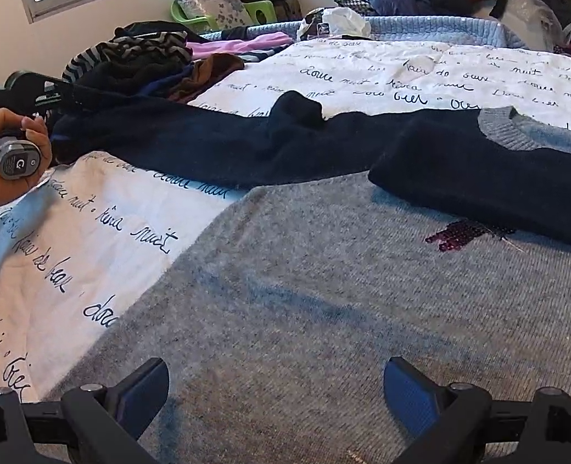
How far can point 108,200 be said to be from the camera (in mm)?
338

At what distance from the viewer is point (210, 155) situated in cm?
35.1

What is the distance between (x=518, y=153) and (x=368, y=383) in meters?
0.189

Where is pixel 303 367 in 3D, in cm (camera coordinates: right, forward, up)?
(0.8, 16.2, -5.5)

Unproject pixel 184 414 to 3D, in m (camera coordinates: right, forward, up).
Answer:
(-0.041, 0.152, -0.073)

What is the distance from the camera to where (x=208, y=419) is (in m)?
0.148

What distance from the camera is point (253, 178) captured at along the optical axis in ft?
0.993

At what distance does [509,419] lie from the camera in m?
0.079

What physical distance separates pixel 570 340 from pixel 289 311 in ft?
0.424

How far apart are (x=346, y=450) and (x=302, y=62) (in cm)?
59.3

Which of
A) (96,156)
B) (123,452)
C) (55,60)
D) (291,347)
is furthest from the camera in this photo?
(55,60)

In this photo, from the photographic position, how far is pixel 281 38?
987mm

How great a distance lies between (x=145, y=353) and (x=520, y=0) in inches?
81.69

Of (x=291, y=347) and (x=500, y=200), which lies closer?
(x=291, y=347)

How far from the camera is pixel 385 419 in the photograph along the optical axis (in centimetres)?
13.4

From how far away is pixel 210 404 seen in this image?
0.153m

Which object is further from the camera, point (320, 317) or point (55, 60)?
point (55, 60)

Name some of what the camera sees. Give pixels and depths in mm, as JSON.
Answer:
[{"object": "bed", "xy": [106, 229], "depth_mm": 299}, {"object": "grey sweater", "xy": [336, 296], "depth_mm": 190}, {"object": "white quilt", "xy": [73, 241], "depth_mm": 294}]
